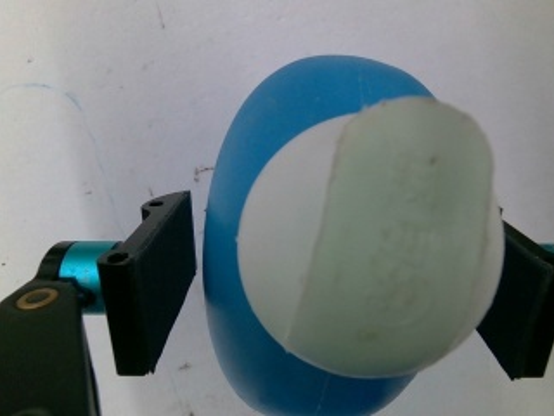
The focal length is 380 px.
Tell me the distance from the viewpoint to the spot at (551,208).
22.9cm

Estimate how far from the lens the spot at (170,37) is.
22.2cm

what depth is the spot at (142,344) at
8.0cm

